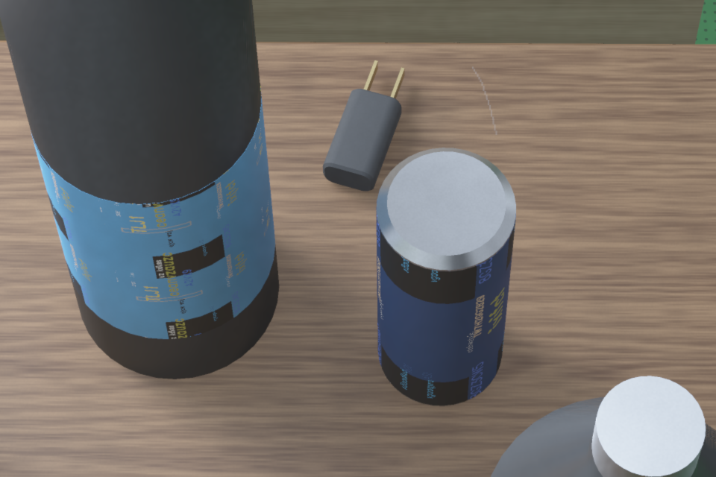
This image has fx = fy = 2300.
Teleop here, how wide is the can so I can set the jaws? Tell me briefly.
The breadth of the can is about 2.0 inches.
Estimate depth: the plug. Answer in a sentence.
The distance between the lens and the plug is 40.0 inches.
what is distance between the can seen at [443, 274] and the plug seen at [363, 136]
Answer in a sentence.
A string stretched from the can seen at [443, 274] to the plug seen at [363, 136] would measure 6.7 inches.
